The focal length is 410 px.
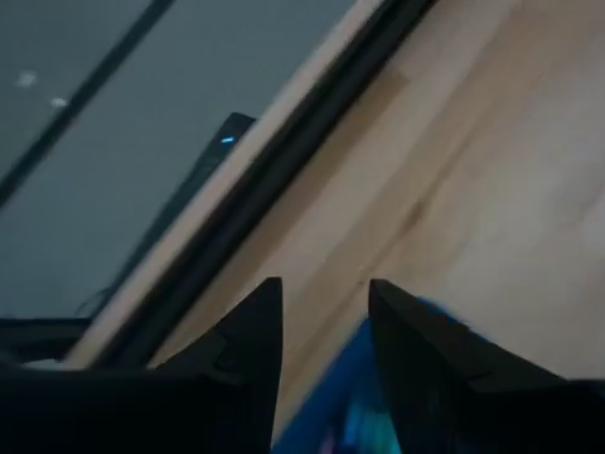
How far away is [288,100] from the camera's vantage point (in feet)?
0.754

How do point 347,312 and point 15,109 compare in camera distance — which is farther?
point 15,109

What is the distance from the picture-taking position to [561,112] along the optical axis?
21.7 cm

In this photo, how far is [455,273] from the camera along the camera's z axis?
0.682 feet

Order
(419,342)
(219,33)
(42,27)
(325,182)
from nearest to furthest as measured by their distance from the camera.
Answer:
1. (419,342)
2. (325,182)
3. (219,33)
4. (42,27)

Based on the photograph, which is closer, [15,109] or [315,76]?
[315,76]

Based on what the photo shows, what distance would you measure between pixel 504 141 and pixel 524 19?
2.98 inches

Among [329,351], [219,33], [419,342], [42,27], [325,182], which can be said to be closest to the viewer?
[419,342]

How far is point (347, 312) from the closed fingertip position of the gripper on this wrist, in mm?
107

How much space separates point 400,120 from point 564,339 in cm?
13.8

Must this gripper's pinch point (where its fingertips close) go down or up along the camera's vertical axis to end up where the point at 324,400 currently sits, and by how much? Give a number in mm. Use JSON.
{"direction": "down", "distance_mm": 64}

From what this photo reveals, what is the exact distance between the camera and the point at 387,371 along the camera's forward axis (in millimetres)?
92

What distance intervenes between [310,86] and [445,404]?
19.3 centimetres

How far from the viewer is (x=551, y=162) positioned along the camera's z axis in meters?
0.212

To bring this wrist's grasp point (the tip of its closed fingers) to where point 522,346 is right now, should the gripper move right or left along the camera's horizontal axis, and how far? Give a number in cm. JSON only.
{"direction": "right", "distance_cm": 9.7}

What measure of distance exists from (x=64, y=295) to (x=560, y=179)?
1.273 metres

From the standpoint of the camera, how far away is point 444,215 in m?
0.215

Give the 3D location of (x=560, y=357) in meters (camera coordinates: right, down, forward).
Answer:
(0.122, 0.062, 0.192)

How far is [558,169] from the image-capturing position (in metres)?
0.211

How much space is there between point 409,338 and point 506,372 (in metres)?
0.021

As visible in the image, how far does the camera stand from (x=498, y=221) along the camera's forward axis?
210 millimetres

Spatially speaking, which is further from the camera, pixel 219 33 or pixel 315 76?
pixel 219 33

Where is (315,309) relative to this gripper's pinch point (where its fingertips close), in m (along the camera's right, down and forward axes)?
(-0.002, 0.023, 0.106)

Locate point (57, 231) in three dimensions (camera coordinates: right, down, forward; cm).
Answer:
(-73.6, 1.3, 121.0)

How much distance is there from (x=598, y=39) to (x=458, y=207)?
121mm

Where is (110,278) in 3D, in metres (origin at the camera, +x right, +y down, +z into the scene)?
(-0.546, 0.145, 1.148)

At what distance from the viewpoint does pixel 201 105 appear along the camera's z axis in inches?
48.08
